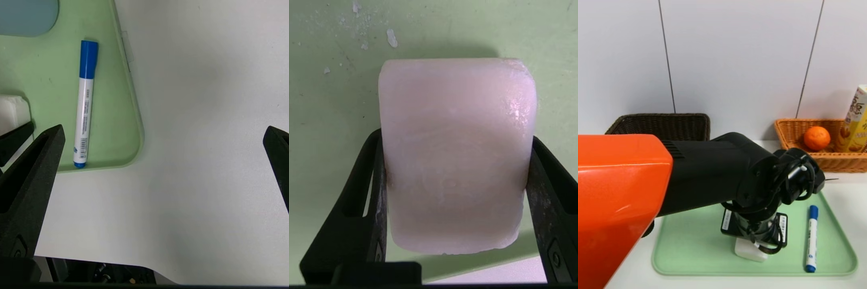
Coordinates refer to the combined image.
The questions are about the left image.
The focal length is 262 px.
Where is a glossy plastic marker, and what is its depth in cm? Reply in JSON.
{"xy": [84, 105], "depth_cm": 28.8}
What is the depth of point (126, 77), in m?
0.27
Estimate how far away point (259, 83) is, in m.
0.23
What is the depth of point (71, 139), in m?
0.33
